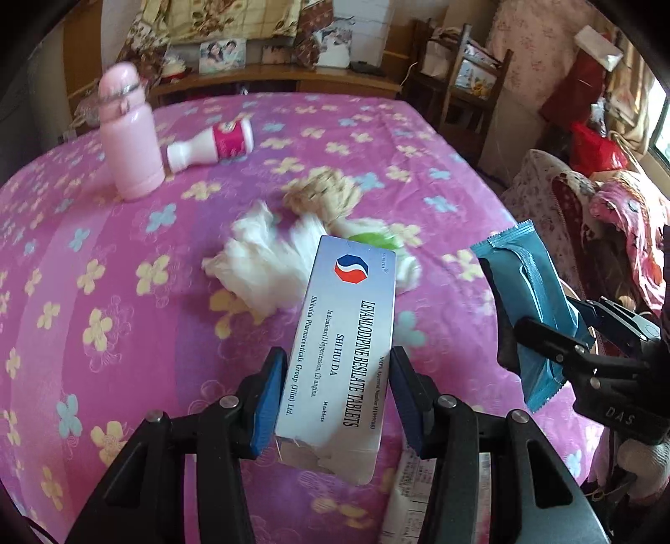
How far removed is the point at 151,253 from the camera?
0.626ft

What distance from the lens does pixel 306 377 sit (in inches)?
4.11

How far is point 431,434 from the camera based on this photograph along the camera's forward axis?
0.220 ft

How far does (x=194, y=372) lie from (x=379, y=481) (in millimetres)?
138

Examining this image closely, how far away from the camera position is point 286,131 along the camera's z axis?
35.3cm

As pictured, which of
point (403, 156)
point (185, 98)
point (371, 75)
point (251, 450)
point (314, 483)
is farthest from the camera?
point (371, 75)

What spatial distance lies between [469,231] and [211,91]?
4.522ft

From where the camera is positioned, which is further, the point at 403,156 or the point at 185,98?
the point at 185,98

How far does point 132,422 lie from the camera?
11.5 cm

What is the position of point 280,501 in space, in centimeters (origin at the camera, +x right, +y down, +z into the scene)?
(-3.2, 12.7, 11.1)

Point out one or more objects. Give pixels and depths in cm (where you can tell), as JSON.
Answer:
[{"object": "tablet box", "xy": [344, 356], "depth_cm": 11.1}, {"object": "upright pink flask", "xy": [127, 138]}, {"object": "flowered desk", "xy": [104, 293]}, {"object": "beige wad", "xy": [322, 193], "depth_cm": 21.1}]

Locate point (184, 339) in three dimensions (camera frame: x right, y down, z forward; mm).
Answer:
(-106, 37, 157)

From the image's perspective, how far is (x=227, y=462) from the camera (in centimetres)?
5.1

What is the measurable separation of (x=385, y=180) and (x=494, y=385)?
26.1 cm

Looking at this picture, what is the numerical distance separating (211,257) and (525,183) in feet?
3.383

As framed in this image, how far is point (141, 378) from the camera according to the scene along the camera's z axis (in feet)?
0.439

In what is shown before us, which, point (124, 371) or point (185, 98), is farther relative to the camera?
point (185, 98)

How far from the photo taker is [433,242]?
0.820 feet
